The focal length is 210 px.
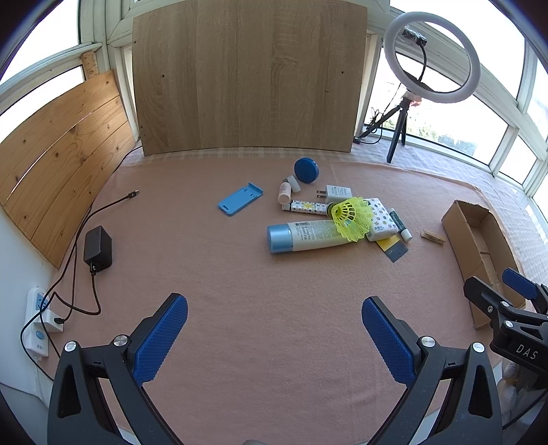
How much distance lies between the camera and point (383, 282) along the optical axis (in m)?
0.277

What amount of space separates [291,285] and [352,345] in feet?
0.372

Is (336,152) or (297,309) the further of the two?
(336,152)

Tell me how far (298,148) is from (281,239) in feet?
1.004

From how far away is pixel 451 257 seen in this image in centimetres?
30.5

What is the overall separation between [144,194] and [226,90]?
28.9 cm

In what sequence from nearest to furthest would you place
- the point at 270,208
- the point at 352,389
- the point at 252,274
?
the point at 352,389
the point at 252,274
the point at 270,208

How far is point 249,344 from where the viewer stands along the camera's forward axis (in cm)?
22.2

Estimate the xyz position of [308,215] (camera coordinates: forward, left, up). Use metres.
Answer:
(0.349, -0.056, 0.029)

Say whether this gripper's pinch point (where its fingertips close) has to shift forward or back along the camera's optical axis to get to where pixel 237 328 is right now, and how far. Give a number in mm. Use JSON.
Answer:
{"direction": "forward", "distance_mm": 104}

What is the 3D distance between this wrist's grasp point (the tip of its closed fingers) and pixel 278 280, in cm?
14.9

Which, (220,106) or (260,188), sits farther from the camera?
(220,106)

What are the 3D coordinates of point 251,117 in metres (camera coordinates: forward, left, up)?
(0.433, 0.054, 0.268)

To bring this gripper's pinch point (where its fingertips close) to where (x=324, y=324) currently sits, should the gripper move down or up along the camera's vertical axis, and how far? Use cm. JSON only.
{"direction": "down", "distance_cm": 7.9}

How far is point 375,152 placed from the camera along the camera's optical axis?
51.9 cm

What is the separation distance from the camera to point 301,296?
26.3cm

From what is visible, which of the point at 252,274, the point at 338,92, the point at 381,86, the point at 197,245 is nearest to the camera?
the point at 252,274

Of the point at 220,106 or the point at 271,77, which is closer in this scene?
the point at 271,77

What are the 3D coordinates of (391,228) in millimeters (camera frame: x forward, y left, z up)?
(302, -188, 7)

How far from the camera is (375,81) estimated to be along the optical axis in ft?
1.447

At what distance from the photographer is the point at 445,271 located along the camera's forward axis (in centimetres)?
28.6

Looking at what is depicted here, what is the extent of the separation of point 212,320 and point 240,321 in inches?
1.40

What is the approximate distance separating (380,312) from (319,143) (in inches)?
18.77

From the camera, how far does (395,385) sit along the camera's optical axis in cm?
18.3

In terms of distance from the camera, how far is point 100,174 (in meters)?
0.375

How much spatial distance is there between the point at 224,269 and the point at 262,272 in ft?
0.175

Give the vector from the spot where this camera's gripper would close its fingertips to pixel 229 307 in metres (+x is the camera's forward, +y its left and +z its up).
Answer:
(0.120, 0.057, -0.058)
